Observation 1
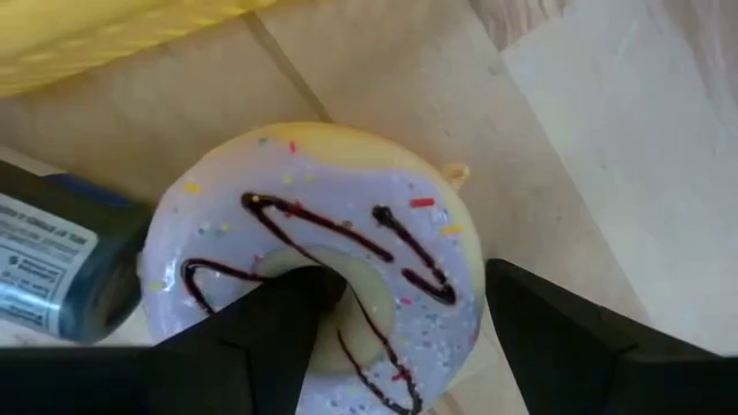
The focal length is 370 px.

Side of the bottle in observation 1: left.
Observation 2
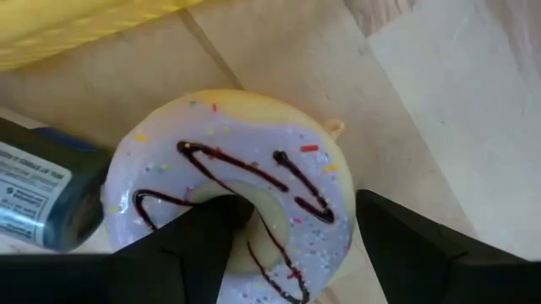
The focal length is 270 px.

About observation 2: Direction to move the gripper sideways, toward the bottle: left.
